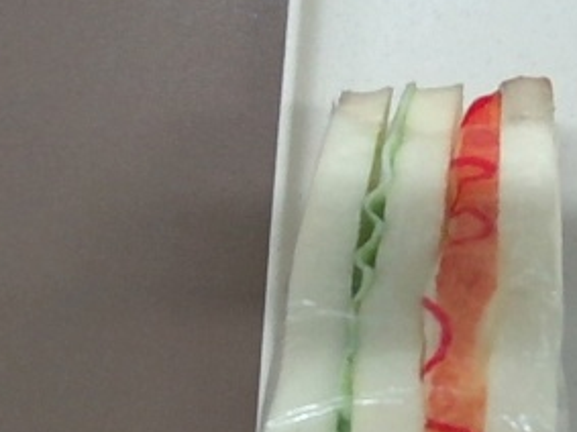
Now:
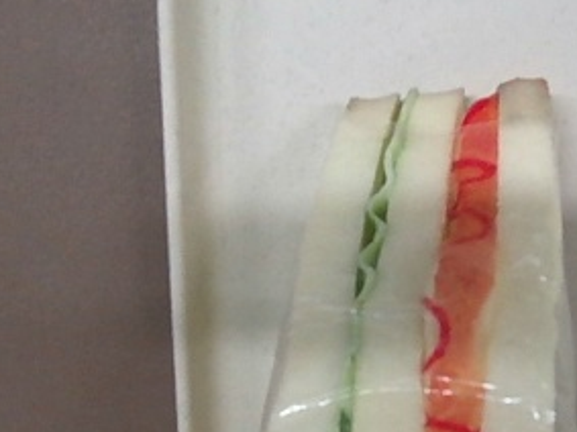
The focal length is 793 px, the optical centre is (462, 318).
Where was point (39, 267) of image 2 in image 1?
[155, 109]
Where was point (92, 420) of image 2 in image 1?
[184, 253]
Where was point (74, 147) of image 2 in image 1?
[200, 4]
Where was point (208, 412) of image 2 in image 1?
[291, 252]
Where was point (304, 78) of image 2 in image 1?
out of view
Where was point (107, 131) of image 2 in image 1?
out of view
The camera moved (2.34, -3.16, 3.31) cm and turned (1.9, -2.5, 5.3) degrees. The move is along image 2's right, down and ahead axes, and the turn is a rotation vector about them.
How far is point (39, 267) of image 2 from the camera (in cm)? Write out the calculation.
Match in image 1: (155, 109)
Lens distortion: small
Without the rotation = (155, 109) rotated by (-1.9, 2.5, -5.3) degrees = (180, 167)
Parallax in x = 180 - 39 = 141 px
Pixels from centre = 180 - 462 = -282 px
Depth = (focal length × move right - pixels from centre × move ahead) / parallax = (793 × 2.34 - (-282) × 3.31) / 141 = (1855.62 - (-933.42)) / 141 = 2789.04 / 141 = 19.8 cm
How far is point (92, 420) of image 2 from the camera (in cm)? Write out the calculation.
Match in image 1: (184, 253)
Lens distortion: small
Without the rotation = (184, 253) rotated by (-1.9, 2.5, -5.3) degrees = (219, 304)
Parallax in x = 219 - 92 = 127 px
Pixels from centre = 219 - 462 = -243 px
Depth = (focal length × move right - pixels from centre × move ahead) / parallax = (793 × 2.34 - (-243) × 3.31) / 127 = (1855.62 - (-804.33)) / 127 = 2659.95 / 127 = 20.9 cm
